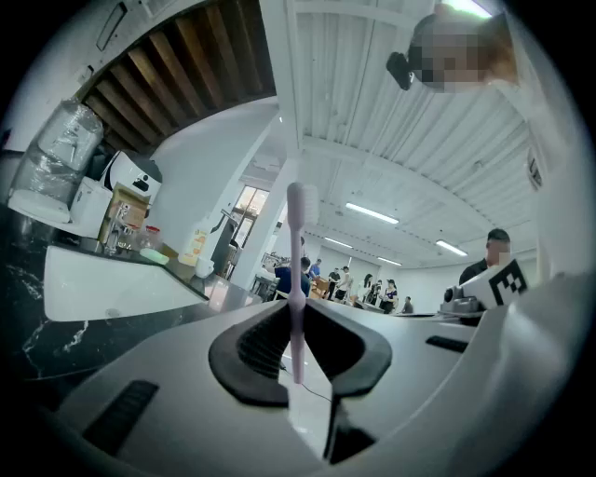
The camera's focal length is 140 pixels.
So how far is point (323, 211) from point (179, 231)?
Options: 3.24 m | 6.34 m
3.24 m
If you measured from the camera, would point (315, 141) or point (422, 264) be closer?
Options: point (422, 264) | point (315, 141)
point (315, 141)
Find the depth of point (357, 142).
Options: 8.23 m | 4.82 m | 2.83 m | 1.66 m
1.66 m
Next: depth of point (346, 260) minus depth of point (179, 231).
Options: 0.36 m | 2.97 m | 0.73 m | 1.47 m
2.97 m
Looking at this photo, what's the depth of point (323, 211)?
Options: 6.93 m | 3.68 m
3.68 m
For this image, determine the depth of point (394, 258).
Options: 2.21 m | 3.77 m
3.77 m
